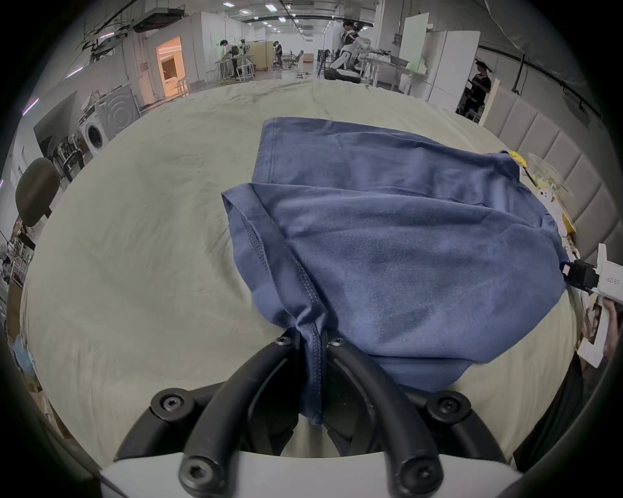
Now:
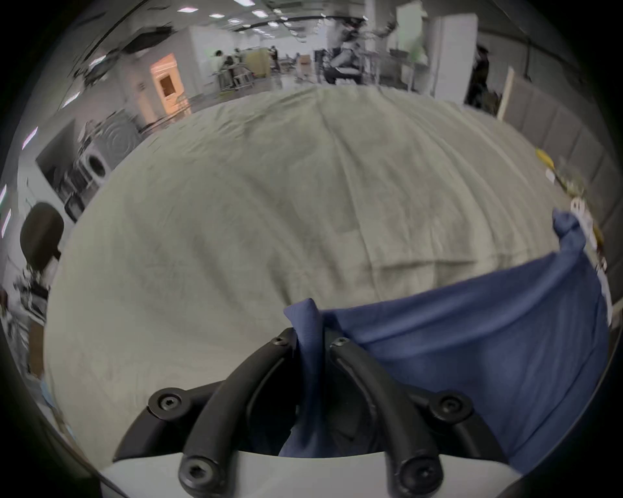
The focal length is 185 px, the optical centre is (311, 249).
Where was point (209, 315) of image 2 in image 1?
[226, 163]
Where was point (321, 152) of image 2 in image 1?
[312, 111]
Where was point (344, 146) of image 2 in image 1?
[328, 110]
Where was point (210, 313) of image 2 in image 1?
[227, 161]
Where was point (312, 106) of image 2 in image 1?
[311, 90]
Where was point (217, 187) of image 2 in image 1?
[237, 119]
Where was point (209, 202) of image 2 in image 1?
[230, 125]
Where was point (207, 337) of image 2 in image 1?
[222, 171]
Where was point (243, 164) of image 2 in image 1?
[256, 111]
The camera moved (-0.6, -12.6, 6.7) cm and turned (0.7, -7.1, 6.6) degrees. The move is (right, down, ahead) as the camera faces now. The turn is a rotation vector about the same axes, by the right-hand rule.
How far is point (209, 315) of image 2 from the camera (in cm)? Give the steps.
Same point in image 1: (226, 163)
Lens distortion: too large to triangulate
Depth ≈ 11.2 cm
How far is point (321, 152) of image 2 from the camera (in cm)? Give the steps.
Same point in image 1: (312, 111)
Lens distortion: too large to triangulate
Depth ≈ 20.5 cm
